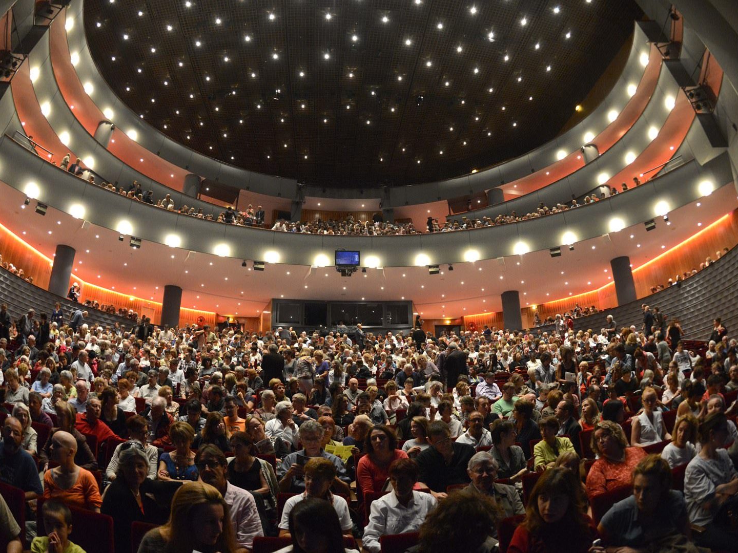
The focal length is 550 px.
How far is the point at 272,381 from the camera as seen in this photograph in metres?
6.66

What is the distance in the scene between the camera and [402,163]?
26917 mm

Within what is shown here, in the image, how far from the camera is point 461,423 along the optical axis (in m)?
5.90

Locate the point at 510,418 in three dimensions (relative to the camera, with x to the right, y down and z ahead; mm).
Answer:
(1577, 1582, 6053)

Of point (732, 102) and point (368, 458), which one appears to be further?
point (732, 102)

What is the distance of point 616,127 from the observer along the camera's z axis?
21243mm

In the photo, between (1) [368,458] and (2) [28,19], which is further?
(2) [28,19]

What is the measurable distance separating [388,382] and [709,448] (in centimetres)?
441

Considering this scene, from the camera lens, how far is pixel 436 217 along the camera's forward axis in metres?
26.7

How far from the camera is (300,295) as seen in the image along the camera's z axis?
74.5ft

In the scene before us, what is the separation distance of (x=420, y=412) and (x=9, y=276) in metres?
12.7

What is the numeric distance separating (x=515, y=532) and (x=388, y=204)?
2438 cm

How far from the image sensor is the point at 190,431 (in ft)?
13.2

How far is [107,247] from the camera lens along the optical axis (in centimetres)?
1806

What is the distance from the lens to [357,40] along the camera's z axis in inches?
809

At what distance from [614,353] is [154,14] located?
59.9ft

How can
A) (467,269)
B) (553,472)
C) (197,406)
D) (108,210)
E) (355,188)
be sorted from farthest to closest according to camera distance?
(355,188) > (467,269) > (108,210) > (197,406) > (553,472)

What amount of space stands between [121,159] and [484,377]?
1924 cm

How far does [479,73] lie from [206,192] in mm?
12854

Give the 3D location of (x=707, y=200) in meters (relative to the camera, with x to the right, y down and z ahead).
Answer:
(9.58, -2.14, 15.31)

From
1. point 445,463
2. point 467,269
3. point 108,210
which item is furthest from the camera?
point 467,269

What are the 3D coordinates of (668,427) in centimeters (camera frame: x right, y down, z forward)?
(294, 148, 533)

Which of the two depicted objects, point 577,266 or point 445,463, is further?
point 577,266
